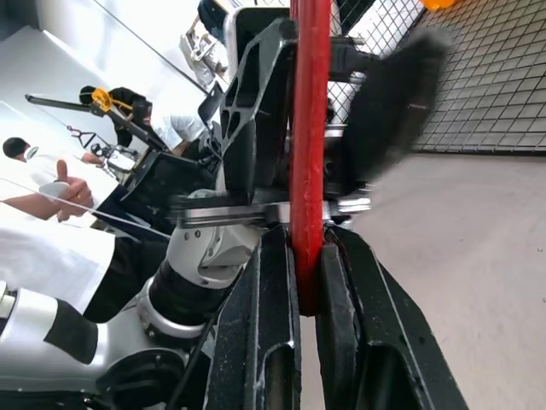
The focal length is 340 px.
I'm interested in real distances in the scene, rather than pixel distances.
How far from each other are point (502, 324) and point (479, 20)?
0.287 metres

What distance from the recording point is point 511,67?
0.250m

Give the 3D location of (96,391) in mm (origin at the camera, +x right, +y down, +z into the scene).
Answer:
(-130, 141, 251)

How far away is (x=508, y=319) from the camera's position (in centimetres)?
16.5

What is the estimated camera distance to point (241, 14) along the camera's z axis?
14.5 cm

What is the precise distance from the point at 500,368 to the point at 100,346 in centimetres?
26.4

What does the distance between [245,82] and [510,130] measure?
0.204 m

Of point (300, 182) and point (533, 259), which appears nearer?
point (300, 182)

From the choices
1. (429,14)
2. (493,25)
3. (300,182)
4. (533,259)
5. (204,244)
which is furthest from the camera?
(429,14)

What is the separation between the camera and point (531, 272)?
169mm

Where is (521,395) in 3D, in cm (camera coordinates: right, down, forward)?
(11.0, 8.3, 14.4)

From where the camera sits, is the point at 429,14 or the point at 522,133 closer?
the point at 522,133

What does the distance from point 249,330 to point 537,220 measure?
0.192 metres

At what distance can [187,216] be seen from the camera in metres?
0.117

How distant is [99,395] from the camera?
25.2cm

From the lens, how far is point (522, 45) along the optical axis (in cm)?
25.3

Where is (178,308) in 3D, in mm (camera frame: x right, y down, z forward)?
(-70, 82, 263)

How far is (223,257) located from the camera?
0.725 feet

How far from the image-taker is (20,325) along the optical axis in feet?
0.756

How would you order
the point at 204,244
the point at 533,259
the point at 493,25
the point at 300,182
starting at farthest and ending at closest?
1. the point at 493,25
2. the point at 204,244
3. the point at 533,259
4. the point at 300,182

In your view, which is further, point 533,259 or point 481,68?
point 481,68

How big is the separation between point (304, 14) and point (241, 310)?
64 mm
